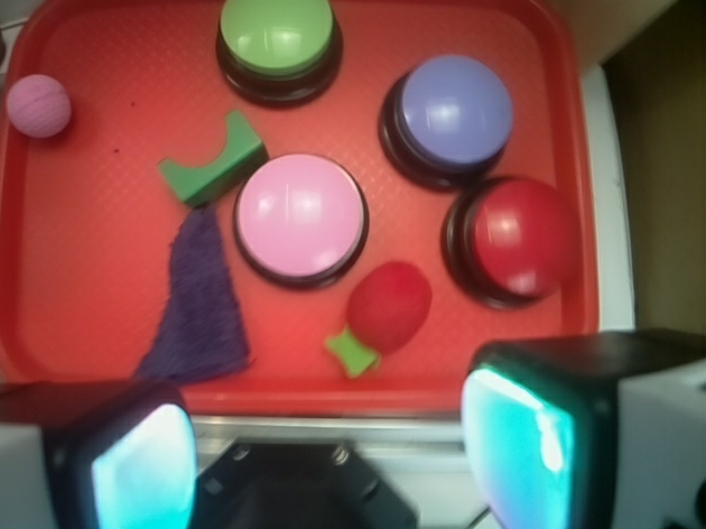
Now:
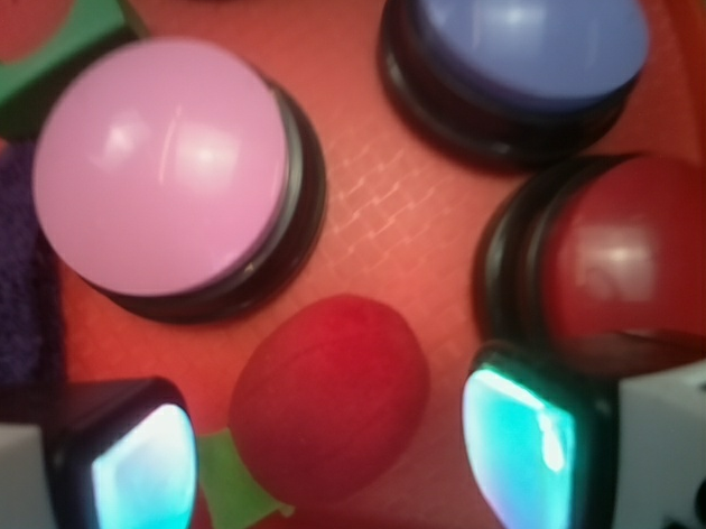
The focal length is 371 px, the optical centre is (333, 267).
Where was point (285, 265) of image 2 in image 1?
[358, 252]
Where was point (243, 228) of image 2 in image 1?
[345, 239]
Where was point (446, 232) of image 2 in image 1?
[426, 224]
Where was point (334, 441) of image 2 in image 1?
[399, 315]
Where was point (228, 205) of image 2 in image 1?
[337, 231]
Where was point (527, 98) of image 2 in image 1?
[455, 164]
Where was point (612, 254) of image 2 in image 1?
[497, 228]
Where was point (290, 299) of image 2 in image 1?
[358, 268]
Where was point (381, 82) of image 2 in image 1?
[383, 152]
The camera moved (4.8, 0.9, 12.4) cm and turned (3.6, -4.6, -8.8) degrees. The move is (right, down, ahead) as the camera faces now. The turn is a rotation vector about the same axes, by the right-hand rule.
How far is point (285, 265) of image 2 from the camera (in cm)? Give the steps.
Match in image 1: (358, 252)
Lens distortion: small
With the camera's turn undone = (358, 252) rotated by (-3.6, 4.6, 8.8) degrees = (388, 282)
Disparity in x = 388 - 285 = 103 px
Pixels from centre = 388 - 333 = 55 px
Depth = (focal length · move right - pixels from centre · move ahead) / disparity = (371 · 4.8 - 55 · 12.4) / 103 = (1780.8 - 682) / 103 = 1098.8 / 103 = 10.7 cm
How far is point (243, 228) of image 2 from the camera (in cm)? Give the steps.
Match in image 1: (345, 239)
Lens distortion: small
With the camera's turn undone = (345, 239) rotated by (-3.6, 4.6, 8.8) degrees = (377, 267)
Disparity in x = 377 - 243 = 134 px
Pixels from centre = 377 - 333 = 44 px
Depth = (focal length · move right - pixels from centre · move ahead) / disparity = (371 · 4.8 - 44 · 12.4) / 134 = (1780.8 - 545.6) / 134 = 1235.2 / 134 = 9.2 cm
